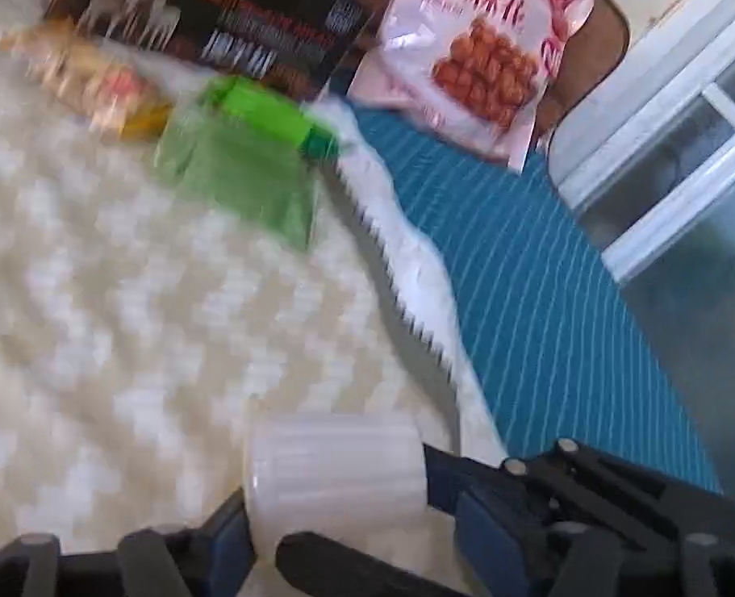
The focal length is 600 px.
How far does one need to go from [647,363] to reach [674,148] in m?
0.348

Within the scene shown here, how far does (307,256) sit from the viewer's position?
0.277 m

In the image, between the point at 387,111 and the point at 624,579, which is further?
the point at 387,111

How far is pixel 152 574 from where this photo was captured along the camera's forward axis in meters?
0.078

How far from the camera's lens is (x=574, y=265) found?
0.513 meters

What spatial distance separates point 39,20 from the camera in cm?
28.0

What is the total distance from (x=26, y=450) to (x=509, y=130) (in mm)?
502

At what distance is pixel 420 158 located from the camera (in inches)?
17.48

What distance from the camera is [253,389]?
0.677 feet

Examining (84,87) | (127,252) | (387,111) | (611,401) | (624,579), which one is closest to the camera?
(624,579)

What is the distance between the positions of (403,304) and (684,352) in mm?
465

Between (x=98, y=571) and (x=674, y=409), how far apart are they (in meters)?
0.506

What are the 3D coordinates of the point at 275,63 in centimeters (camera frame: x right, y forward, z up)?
(-6.1, 37.8, 15.9)

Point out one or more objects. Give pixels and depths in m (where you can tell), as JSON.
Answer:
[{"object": "black box", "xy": [212, 8], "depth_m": 0.327}, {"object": "teal striped sheet", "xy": [543, 290], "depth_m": 0.429}, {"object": "green packet", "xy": [244, 161], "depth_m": 0.263}, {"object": "small yellow snack", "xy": [91, 81], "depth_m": 0.241}, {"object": "pink bag", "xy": [470, 24], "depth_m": 0.460}, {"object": "white ribbed plastic cup", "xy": [337, 476]}]

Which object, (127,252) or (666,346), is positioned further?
(666,346)

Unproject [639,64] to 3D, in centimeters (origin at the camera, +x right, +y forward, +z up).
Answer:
(34.7, 67.9, 30.9)

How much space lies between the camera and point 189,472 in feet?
0.558

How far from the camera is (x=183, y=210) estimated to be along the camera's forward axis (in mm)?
247
